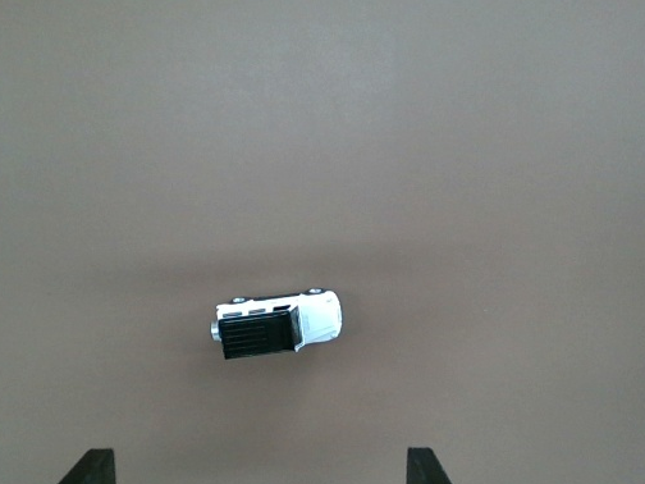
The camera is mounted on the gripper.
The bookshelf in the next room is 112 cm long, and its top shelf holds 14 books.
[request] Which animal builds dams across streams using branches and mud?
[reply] The beaver
[request] whats closer to the camera the white jeep toy at x=278, y=323 or the surface at x=498, y=392
Reply in plain English.
[reply] In this photo, of the white jeep toy at x=278, y=323 and the surface at x=498, y=392, the one closer to the camera is the white jeep toy at x=278, y=323.
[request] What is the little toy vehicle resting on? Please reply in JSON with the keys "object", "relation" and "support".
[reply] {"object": "toy vehicle", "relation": "on", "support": "plain brownish-grey surface"}
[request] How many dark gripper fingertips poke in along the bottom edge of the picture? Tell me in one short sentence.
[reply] There are two gripper fingertips.
[request] how far away is the surface at x=613, y=10 from the surface at x=498, y=392
Reply in plain English.
[reply] Measured point to point, the surface at x=498, y=392 and the surface at x=613, y=10 are 40.0 cm apart.
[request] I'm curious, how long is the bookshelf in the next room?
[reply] 112 cm
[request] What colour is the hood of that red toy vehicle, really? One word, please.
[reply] White
